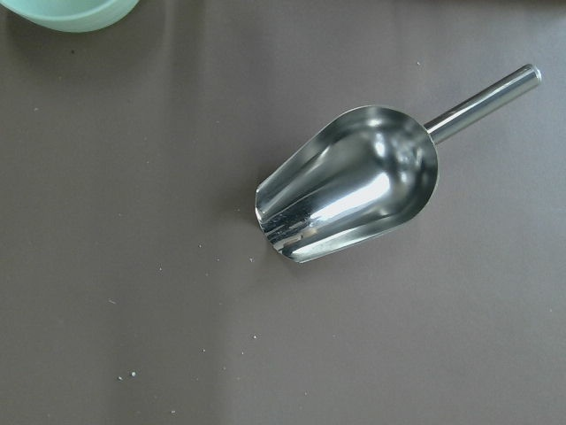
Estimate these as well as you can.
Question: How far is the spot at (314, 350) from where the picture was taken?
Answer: 34.1 cm

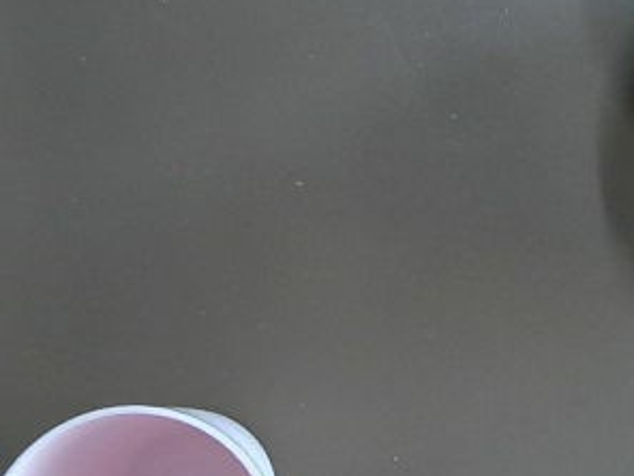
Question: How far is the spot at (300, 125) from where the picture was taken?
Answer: 34.7 cm

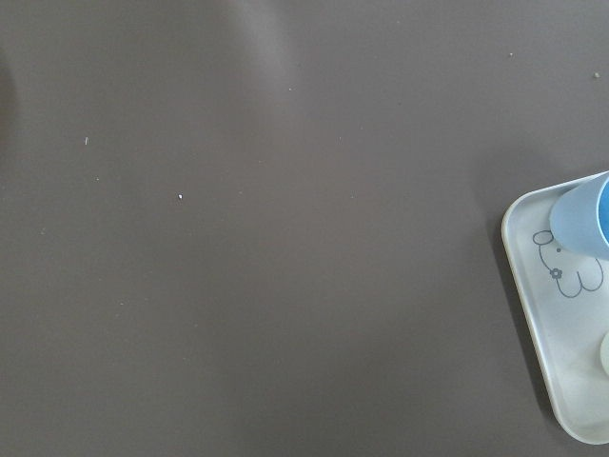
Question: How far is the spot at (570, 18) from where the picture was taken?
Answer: 40.3 cm

